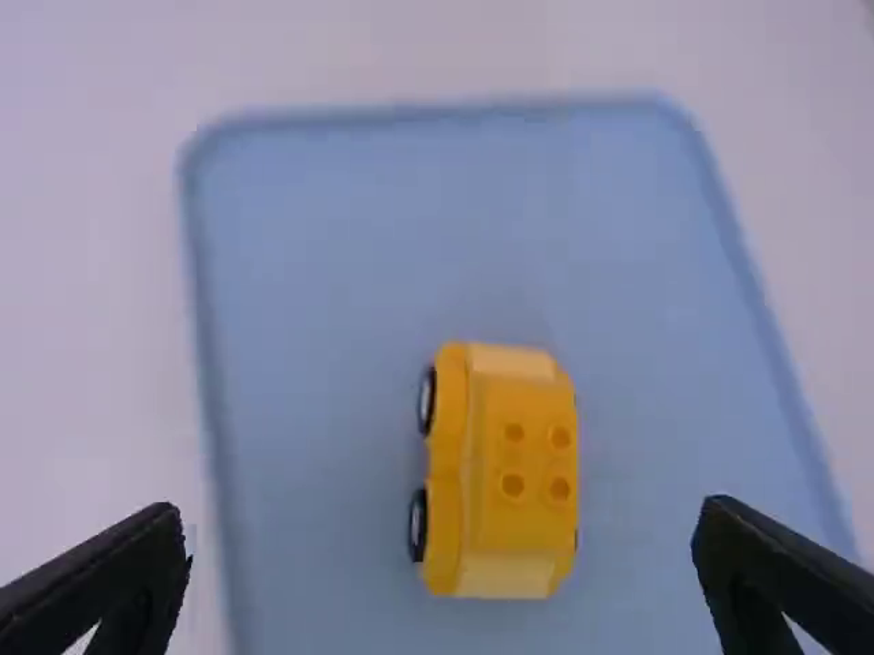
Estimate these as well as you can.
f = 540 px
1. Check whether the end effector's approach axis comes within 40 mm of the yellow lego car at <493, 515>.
Nope
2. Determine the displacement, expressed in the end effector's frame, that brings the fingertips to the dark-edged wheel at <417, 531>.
It's 9 mm to the left, 86 mm down and 82 mm forward.
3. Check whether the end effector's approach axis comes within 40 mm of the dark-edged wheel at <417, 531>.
Nope
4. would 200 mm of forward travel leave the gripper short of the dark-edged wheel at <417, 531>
Nope
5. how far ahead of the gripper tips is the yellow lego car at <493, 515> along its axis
65 mm or so.
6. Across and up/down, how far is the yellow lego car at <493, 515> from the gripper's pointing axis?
The alignment correction needed for the yellow lego car at <493, 515> in the gripper frame is 17 mm to the right and 60 mm down.
